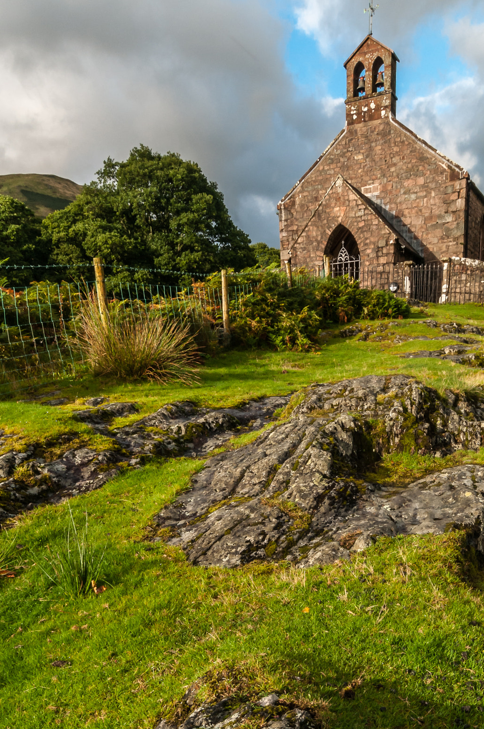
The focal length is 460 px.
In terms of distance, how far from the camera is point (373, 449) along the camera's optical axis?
610 cm

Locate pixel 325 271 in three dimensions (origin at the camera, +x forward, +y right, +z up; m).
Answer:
(24.45, 4.47, 4.91)

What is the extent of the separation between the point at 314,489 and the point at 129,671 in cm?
259

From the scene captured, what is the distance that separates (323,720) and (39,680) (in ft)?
8.15

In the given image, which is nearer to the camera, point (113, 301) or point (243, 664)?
point (243, 664)

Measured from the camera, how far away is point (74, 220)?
38208mm

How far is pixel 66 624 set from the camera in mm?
4237

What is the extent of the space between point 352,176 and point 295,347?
19.6 meters

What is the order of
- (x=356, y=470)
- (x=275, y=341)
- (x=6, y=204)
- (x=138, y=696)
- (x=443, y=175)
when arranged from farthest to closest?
1. (x=6, y=204)
2. (x=443, y=175)
3. (x=275, y=341)
4. (x=356, y=470)
5. (x=138, y=696)

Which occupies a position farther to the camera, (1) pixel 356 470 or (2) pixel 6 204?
(2) pixel 6 204

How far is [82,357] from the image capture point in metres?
12.4

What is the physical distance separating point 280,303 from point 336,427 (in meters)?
12.1

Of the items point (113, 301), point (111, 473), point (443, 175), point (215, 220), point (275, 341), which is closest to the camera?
point (111, 473)

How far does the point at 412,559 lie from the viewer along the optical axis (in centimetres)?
389

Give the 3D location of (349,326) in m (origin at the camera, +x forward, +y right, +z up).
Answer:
(19.13, 4.50, 1.56)

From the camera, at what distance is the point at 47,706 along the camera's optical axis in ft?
10.9

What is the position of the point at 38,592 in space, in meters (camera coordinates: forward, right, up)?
(4.77, -2.08, -2.35)

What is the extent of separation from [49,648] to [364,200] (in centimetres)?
2532

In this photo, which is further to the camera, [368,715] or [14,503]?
[14,503]

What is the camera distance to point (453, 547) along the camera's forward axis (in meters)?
3.99

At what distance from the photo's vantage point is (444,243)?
2708 centimetres

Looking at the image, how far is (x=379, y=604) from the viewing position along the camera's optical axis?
11.2 feet

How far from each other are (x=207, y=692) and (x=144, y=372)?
9.53m
